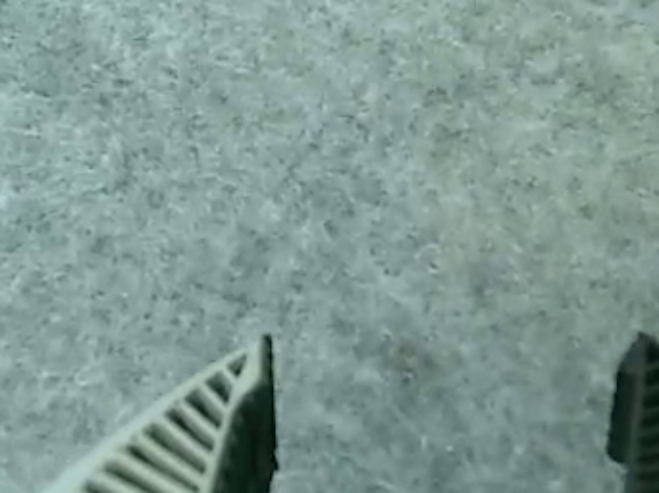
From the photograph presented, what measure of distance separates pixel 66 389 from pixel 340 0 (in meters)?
0.089

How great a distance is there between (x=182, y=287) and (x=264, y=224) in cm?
1.9

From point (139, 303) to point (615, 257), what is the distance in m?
0.092

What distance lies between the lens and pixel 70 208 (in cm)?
16.1

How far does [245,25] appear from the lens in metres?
0.169

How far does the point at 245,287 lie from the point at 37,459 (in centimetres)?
4.6

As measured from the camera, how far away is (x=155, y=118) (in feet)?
0.541

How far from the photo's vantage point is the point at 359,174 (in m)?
0.168

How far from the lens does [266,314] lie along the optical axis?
0.163m

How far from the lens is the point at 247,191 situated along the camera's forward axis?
0.165 m

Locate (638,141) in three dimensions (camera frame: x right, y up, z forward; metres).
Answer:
(0.063, 0.021, 0.176)

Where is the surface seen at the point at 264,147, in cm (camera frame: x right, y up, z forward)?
(-1.2, 1.9, 16.7)

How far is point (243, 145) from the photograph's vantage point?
0.166 meters

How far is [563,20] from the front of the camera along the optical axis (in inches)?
6.98

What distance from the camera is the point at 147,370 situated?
158 millimetres

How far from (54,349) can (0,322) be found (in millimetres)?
10

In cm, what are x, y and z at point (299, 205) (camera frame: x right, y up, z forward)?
(-0.6, 0.8, 16.6)

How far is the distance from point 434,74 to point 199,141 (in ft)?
0.158
